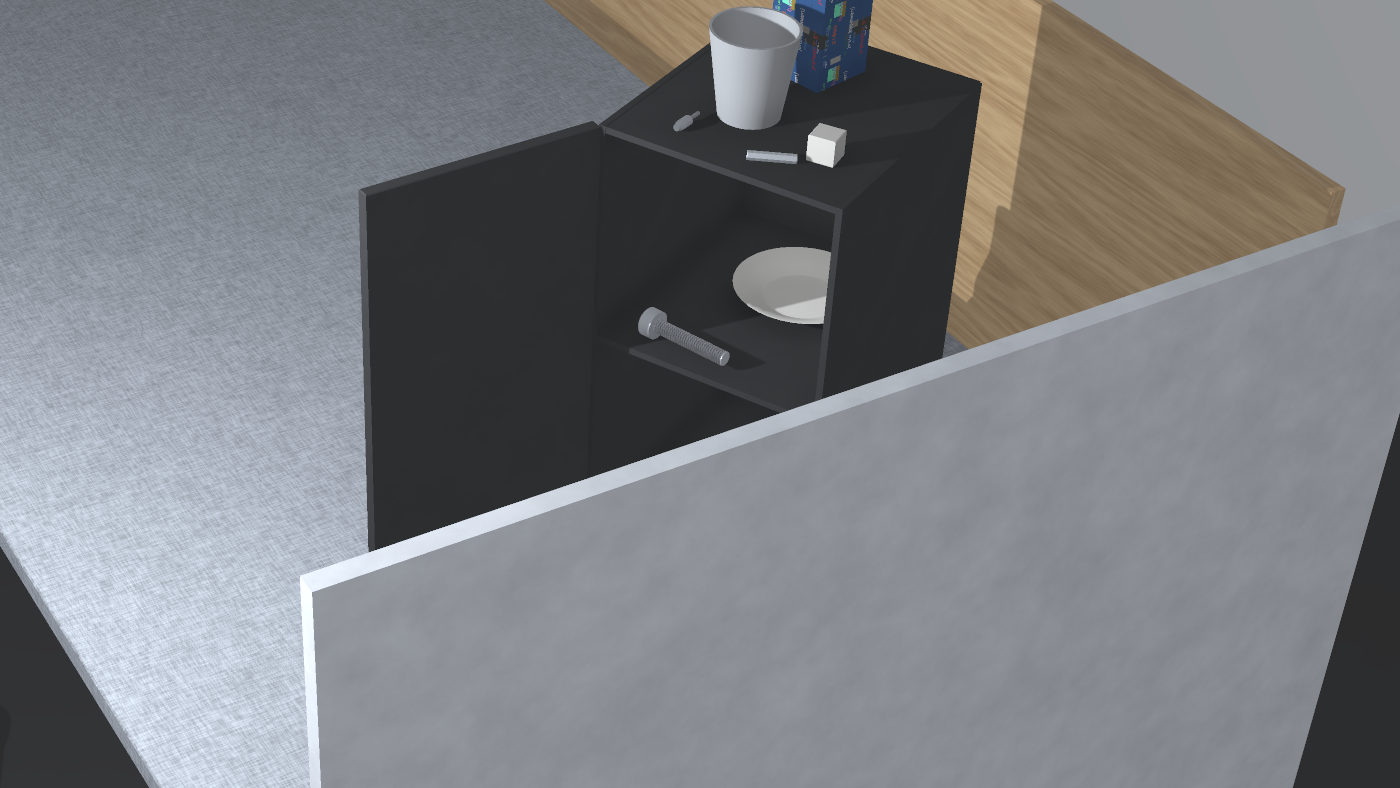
Looking at this photo, what's the depth of the plate at <785, 283> in centimeters? No need to be exact. Write numbers in words. two hundred fifty-four centimetres
Check which of point <816, 230> and the block at <826, 145> is farther from the camera. point <816, 230>
200 centimetres — is the bolt at <660, 326> closer than that to the camera? no
What's the distance to point <804, 45> from the camera position in centimeters? No need to be exact. Write numbers in words. two hundred thirty-seven centimetres
Estimate the camera's range to point <0, 302>. Report lengths in centimeters. No need to be exact. Write numbers in words. two hundred eighty-eight centimetres
How distant is the plate at <785, 283> from the bolt at <660, 326> in centimeters? No need to be exact. Write numbers in words. eighteen centimetres
